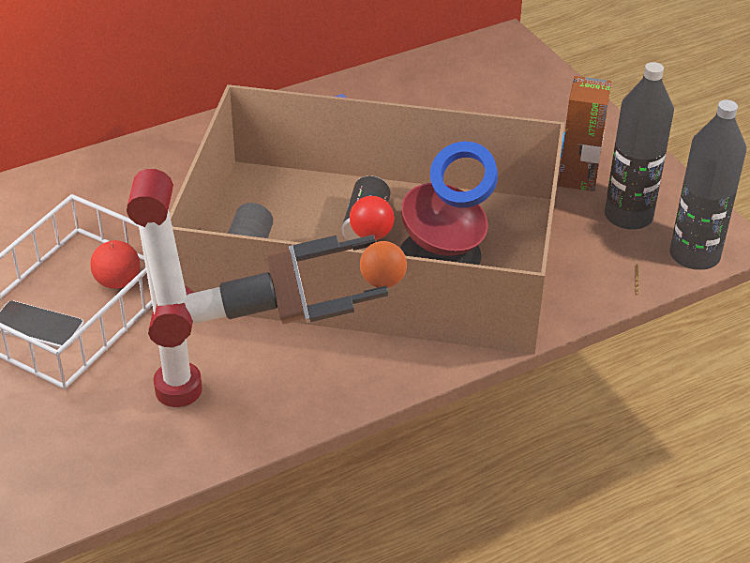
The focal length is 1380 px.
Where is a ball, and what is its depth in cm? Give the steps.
Location: (382, 264)
Edges: (360, 264), (406, 264)
Apparent span = 406 − 360 = 46 px
True span ≈ 6.4 cm
Distance from the camera = focal length × true span / apparent span = 1380 × 6.4 / 46 = 192.0 cm
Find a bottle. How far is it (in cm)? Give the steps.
Location: (709, 190)
Edges: (684, 178), (736, 190)
Apparent span = √((736 − 684)² + (190 − 178)²) = 53 px
True span ≈ 8.6 cm
Distance from the camera = focal length × true span / apparent span = 1380 × 8.6 / 53 = 223.9 cm
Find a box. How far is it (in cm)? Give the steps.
Location: (584, 132)
Edges: (575, 188), (592, 78)
Apparent span = √((592 − 575)² + (188 − 78)²) = 111 px
True span ≈ 20.4 cm
Distance from the camera = focal length × true span / apparent span = 1380 × 20.4 / 111 = 253.6 cm
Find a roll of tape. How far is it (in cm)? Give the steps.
Location: (457, 154)
Edges: (432, 185), (495, 164)
Apparent span = √((495 − 432)² + (185 − 164)²) = 66 px
True span ≈ 11.3 cm
Distance from the camera = focal length × true span / apparent span = 1380 × 11.3 / 66 = 236.3 cm
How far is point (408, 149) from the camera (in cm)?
248.2
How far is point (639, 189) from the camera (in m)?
2.383
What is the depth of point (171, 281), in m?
1.909
